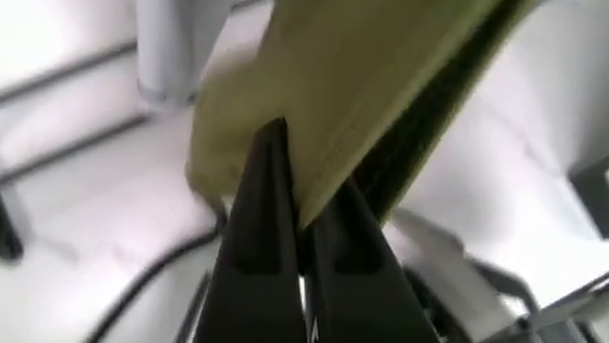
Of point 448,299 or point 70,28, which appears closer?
point 448,299

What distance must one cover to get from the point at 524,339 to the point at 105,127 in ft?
2.323

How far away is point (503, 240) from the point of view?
0.963 meters

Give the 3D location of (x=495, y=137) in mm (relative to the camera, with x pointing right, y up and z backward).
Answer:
(404, 76, -1009)

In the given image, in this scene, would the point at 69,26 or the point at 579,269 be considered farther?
the point at 579,269

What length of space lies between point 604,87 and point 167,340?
1108 mm

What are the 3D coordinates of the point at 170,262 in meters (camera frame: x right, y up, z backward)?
(-0.239, -0.161, -0.778)

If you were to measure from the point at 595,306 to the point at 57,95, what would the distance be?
2.734ft

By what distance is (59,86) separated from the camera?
0.781m

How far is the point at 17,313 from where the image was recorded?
695 millimetres

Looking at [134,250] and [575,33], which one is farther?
[575,33]

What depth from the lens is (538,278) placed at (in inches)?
37.98

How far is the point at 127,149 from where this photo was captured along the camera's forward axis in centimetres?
79.6

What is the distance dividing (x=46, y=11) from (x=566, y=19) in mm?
1181

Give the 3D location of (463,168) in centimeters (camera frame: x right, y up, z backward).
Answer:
(32.5, 0.8, -97.2)

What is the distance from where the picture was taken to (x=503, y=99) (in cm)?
103.4

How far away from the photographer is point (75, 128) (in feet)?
2.542

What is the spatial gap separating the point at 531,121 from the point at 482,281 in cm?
53.1

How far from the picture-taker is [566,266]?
98.8 cm

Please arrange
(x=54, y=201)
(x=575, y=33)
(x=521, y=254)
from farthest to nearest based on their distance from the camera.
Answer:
(x=575, y=33) > (x=521, y=254) > (x=54, y=201)

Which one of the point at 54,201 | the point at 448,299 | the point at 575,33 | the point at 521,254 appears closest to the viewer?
the point at 448,299

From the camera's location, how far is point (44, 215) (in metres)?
0.736

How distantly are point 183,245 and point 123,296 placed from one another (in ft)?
0.436
